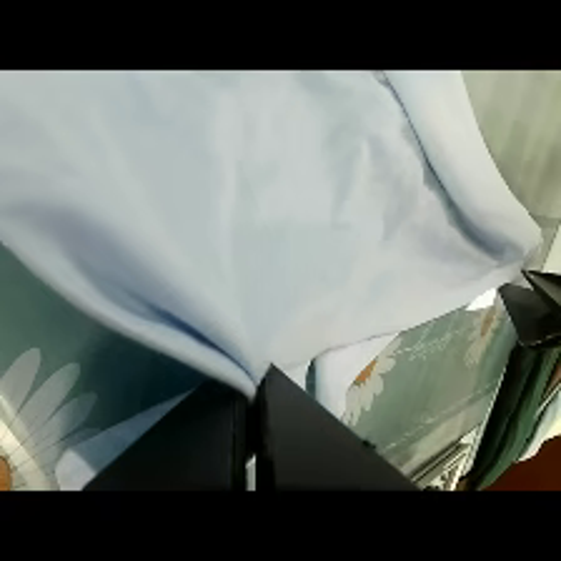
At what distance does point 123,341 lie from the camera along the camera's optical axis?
0.257 metres

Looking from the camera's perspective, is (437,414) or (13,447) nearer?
(13,447)

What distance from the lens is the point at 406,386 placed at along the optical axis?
22.58 inches

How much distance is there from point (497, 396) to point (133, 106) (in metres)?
0.834

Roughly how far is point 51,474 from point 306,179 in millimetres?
186

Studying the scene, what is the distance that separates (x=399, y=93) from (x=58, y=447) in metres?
0.259

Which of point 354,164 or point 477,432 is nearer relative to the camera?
point 354,164

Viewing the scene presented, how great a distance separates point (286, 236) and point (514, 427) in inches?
32.22

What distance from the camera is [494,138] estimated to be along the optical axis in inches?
20.18

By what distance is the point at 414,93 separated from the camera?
35.5cm

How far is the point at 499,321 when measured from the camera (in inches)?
30.03

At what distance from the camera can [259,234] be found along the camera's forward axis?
0.297 m

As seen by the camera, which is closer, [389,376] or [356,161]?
[356,161]

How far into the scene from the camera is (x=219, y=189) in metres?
0.263

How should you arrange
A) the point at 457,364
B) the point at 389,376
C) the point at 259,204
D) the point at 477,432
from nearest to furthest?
the point at 259,204, the point at 389,376, the point at 457,364, the point at 477,432

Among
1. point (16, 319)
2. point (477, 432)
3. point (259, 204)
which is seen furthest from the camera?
point (477, 432)

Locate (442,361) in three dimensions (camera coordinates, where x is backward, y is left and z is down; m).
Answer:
(-0.633, -0.190, 0.076)

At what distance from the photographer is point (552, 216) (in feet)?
2.449

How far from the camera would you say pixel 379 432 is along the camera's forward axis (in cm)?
55.9

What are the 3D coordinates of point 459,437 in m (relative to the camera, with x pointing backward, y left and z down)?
(-0.818, -0.269, 0.200)

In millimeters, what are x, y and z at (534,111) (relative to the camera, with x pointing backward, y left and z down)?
(-566, -257, -168)

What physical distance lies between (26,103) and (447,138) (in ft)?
0.946

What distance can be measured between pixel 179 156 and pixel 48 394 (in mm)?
107
